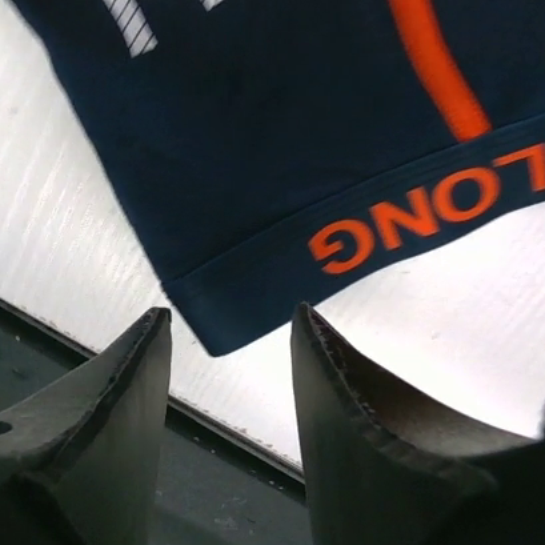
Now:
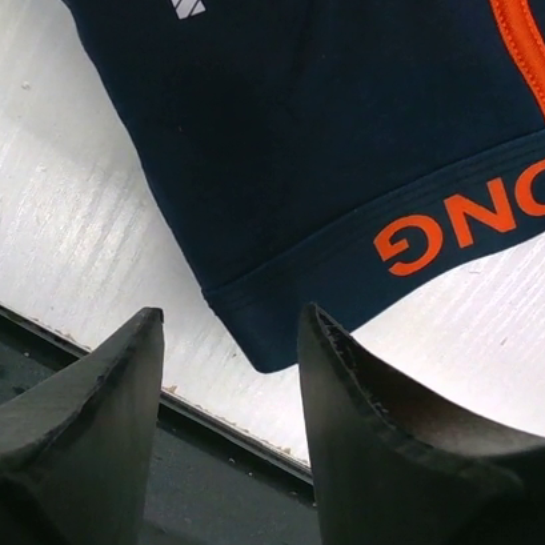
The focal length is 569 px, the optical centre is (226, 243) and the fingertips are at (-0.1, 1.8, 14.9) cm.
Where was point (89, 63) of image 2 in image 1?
[62, 92]
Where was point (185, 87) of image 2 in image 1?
[140, 111]
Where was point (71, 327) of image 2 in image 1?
[53, 315]
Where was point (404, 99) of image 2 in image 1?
[330, 119]
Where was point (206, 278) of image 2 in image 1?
[164, 272]
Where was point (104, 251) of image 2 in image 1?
[81, 249]
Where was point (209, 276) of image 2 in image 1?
[166, 270]
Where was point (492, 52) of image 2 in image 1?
[406, 78]
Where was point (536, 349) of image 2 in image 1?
[466, 344]
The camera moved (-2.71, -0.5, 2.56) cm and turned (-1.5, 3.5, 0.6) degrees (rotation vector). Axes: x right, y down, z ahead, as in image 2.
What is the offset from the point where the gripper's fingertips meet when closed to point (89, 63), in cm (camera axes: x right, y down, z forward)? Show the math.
Match in image 1: (62, 92)
Lens distortion: small
Without the rotation = (62, 92) rotated by (1.5, -3.5, -0.6) degrees = (21, 75)
Disparity in x = 21 − 89 = -68 px
Pixels from centre = 21 − 226 = -205 px
Depth = (focal length × move right − pixels from centre × move ahead) ÷ disparity = (569 × (-2.71) − (-205) × 2.56) ÷ (-68) = (-1541.99 − (-524.8)) ÷ (-68) = -1017.19 ÷ (-68) = 15.0 cm
Right of the camera = (x − centre x) × depth ÷ focal length = (89 − 226) × 15.0 ÷ 569 = -3.6 cm
Down from the camera = (y − centre y) × depth ÷ focal length = (63 − 243) × 15.0 ÷ 569 = -4.7 cm
From the fingertips = (right, down, depth) − fingertips = (-3.6, -4.7, 15.0) − (-0.1, 1.8, 14.9) = (-3.5, -6.5, 0.1) cm
Is that point where the fingertips would close? no
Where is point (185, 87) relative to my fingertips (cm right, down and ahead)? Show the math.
Match in image 1: (140, 111)
Lens distortion: small
Without the rotation = (140, 111) rotated by (1.5, -3.5, -0.6) degrees = (102, 95)
Disparity in x = 102 − 185 = -83 px
Pixels from centre = 102 − 226 = -124 px
Depth = (focal length × move right − pixels from centre × move ahead) ÷ disparity = (569 × (-2.71) − (-124) × 2.56) ÷ (-83) = (-1541.99 − (-317.44)) ÷ (-83) = -1224.55 ÷ (-83) = 14.8 cm
Right of the camera = (x − centre x) × depth ÷ focal length = (185 − 226) × 14.8 ÷ 569 = -1.1 cm
Down from the camera = (y − centre y) × depth ÷ focal length = (87 − 243) × 14.8 ÷ 569 = -4.1 cm
From the fingertips = (right, down, depth) − fingertips = (-1.1, -4.1, 14.8) − (-0.1, 1.8, 14.9) = (-1.0, -5.9, -0.1) cm
Is that point where the fingertips would close? no
